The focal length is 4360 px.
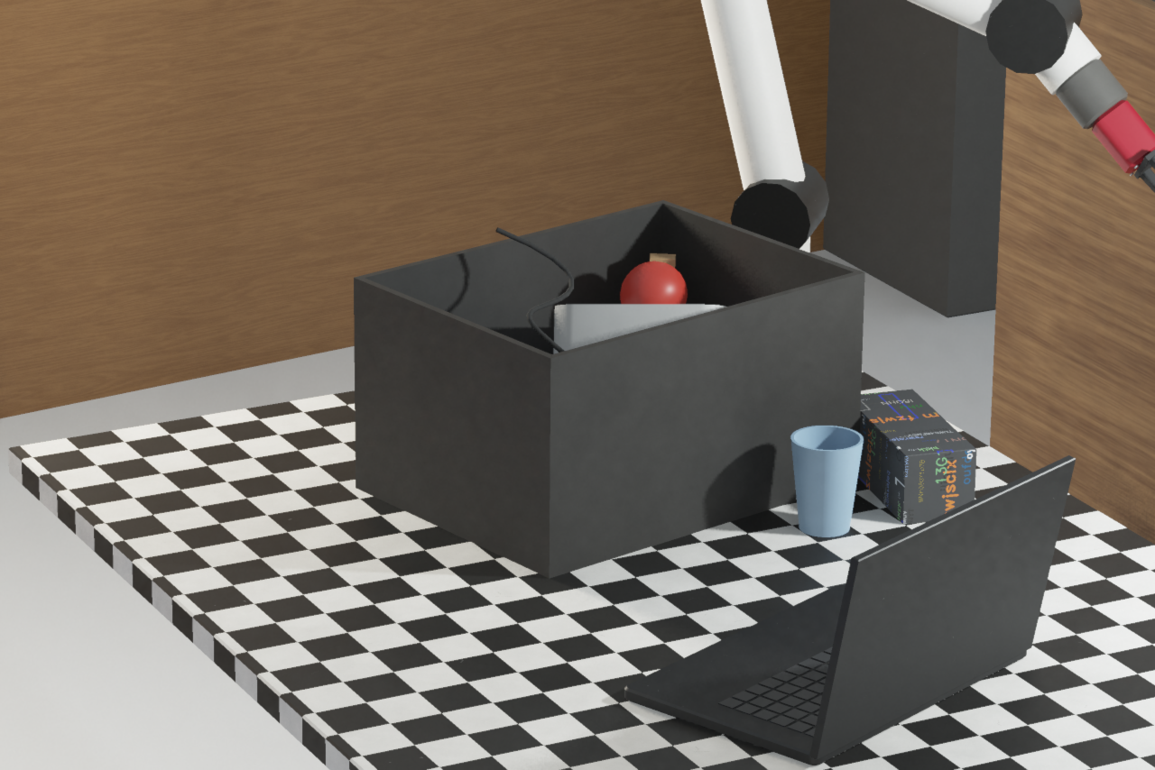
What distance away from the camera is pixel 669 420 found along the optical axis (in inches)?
163.16

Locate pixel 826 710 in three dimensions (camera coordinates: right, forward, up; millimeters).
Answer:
(210, 3682, -276)

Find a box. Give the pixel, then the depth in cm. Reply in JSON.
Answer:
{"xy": [913, 457], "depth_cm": 421.1}

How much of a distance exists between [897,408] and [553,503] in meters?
0.435

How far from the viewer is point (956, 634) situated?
380.6 cm

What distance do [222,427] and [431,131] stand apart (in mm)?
2737

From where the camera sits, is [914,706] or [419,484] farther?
[419,484]

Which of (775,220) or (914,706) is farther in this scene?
(775,220)

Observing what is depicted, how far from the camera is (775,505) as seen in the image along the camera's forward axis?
14.014 feet

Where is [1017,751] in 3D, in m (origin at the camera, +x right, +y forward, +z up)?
(0.378, 3.743, -0.315)

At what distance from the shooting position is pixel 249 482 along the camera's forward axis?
4323mm

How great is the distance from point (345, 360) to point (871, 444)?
9.573 ft

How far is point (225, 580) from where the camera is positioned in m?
4.087

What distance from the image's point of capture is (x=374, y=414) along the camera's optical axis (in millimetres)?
4261

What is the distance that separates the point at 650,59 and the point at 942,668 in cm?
364.9

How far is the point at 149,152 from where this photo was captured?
6876mm

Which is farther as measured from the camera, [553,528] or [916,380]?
[916,380]

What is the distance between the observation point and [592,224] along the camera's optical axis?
4.414 m
